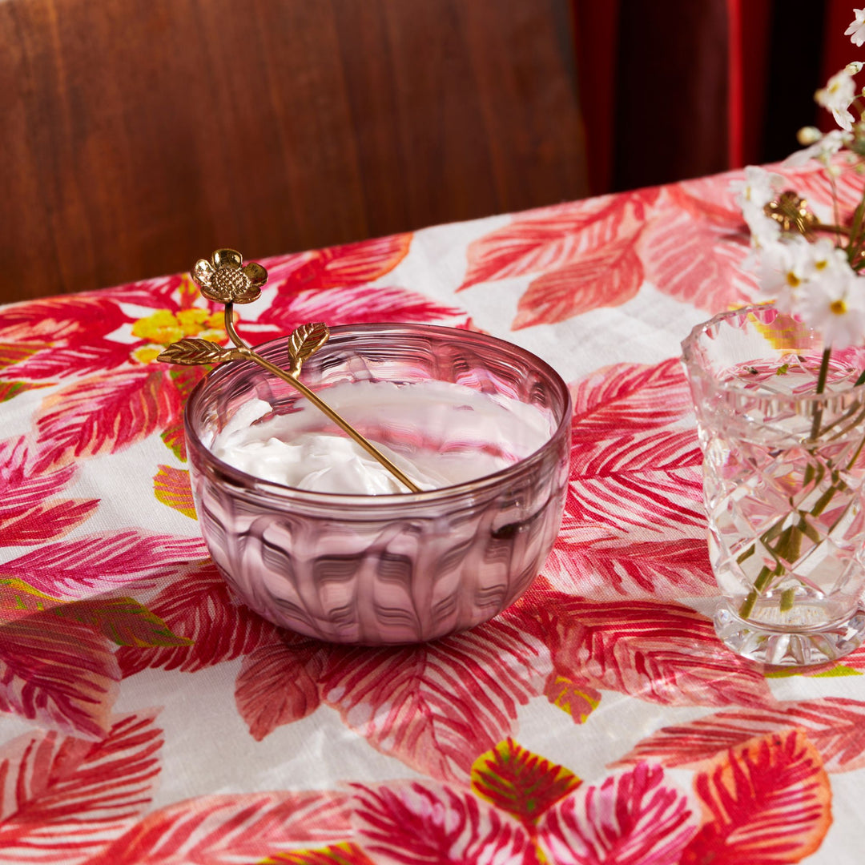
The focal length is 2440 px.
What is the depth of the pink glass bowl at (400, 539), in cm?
75.6
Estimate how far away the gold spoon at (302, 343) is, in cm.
80.8
